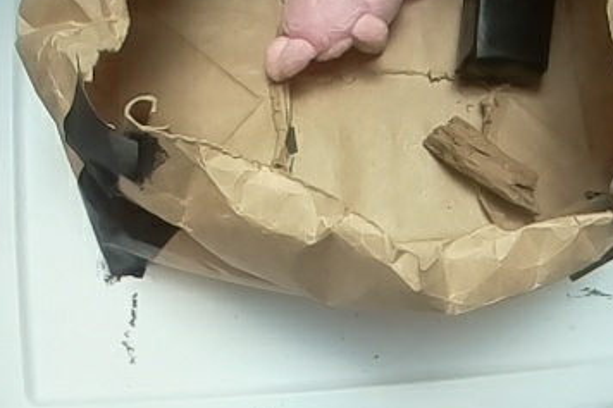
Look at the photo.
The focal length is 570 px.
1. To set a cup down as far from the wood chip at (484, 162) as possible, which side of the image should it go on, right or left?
left
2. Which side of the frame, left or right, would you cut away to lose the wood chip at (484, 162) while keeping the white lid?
right
